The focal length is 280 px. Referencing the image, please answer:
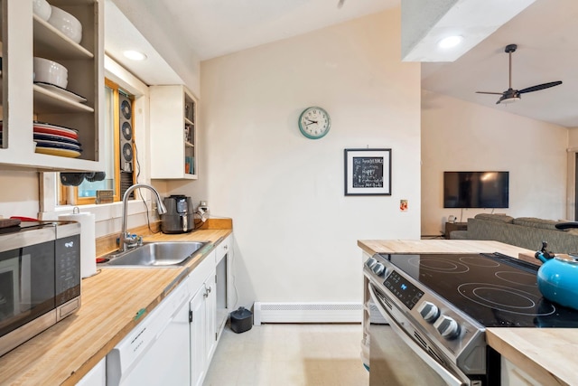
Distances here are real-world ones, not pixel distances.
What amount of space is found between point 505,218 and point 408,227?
1.85 metres

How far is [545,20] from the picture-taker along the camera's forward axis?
9.71 feet

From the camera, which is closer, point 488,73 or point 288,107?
point 288,107

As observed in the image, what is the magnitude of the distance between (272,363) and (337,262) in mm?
1073

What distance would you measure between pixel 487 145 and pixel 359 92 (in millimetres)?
4418

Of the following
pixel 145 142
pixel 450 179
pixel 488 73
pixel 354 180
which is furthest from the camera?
pixel 450 179

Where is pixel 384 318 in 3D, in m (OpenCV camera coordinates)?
(0.42, 0.55, 1.21)

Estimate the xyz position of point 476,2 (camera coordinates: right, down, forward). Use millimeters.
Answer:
(813, -827, 1195)

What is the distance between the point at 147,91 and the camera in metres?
2.30

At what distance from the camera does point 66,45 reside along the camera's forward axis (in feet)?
3.39

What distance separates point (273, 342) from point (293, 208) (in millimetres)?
1193

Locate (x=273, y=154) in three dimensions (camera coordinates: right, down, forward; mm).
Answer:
(-155, -380, 2699)

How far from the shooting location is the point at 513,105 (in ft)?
17.1

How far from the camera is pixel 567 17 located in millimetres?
2865

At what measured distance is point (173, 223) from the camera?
2.32 m

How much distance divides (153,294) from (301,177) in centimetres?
186

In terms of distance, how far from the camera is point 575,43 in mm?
3266

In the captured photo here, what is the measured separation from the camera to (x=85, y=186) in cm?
173

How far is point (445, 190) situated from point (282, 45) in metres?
4.45

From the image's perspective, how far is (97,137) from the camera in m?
1.15

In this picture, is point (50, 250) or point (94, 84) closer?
point (50, 250)

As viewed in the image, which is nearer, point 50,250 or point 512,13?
point 50,250

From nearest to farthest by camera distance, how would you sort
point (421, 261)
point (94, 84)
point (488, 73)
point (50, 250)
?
1. point (50, 250)
2. point (94, 84)
3. point (421, 261)
4. point (488, 73)
